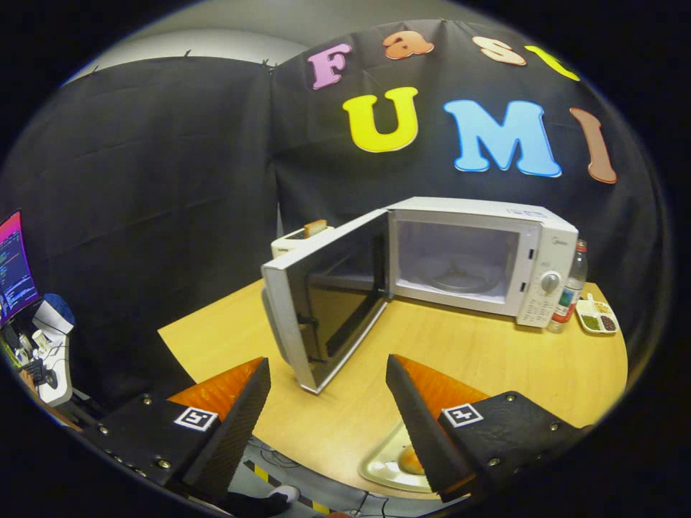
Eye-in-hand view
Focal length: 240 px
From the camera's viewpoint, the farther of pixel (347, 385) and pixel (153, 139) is pixel (153, 139).
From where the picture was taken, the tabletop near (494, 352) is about 34 cm away.
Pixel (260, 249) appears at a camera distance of 108 cm.
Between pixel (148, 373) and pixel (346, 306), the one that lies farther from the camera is pixel (148, 373).
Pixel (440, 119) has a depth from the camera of 61 cm.
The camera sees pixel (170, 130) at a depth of 59 cm.
